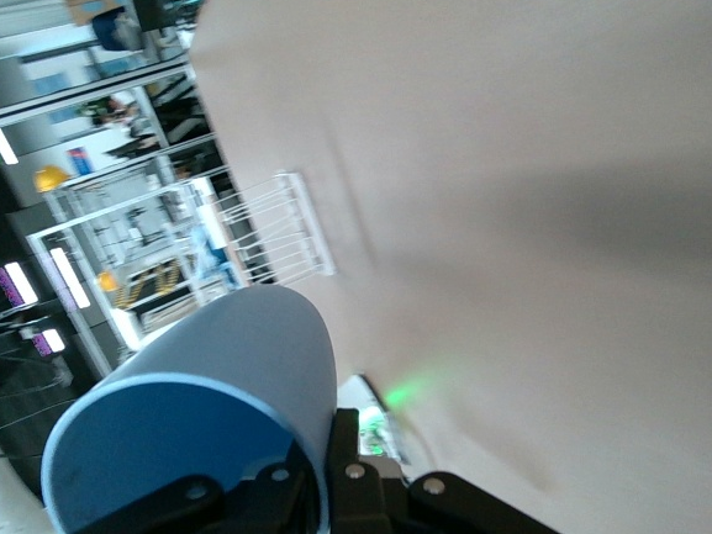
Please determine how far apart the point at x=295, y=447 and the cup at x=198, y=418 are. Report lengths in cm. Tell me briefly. Roughly 6.6cm.
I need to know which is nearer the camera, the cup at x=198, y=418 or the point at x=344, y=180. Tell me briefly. The cup at x=198, y=418 is the nearer one.
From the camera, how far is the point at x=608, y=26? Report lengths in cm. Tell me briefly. Estimated at 28.6cm.
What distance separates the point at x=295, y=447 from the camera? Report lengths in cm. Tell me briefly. The point at x=295, y=447 sits about 13.1cm away.
